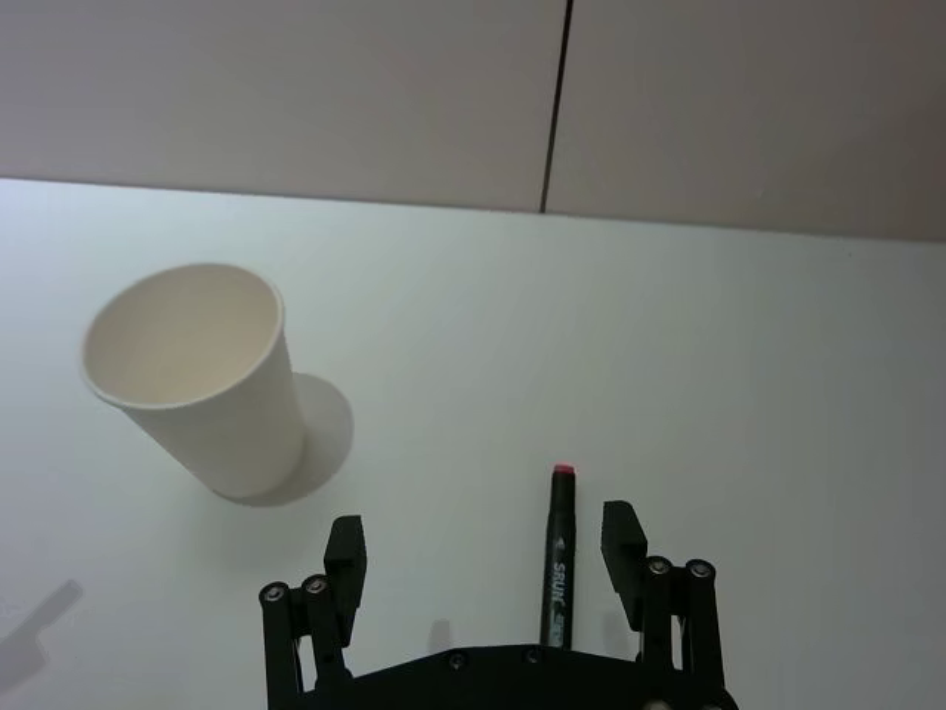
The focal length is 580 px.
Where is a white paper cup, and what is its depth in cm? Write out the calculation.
Position in the image: (185, 351)
Edge pixels: (126, 292), (304, 438)
Apparent size = √((304 − 126)² + (438 − 292)²) = 230 px
True size ≈ 12.0 cm
Depth = focal length × true size ÷ apparent size = 580 × 12.0 ÷ 230 = 30.3 cm
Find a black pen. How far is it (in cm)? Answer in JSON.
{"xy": [559, 531], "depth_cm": 31.1}
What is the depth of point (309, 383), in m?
0.386
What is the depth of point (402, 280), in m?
0.447
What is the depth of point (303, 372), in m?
0.392
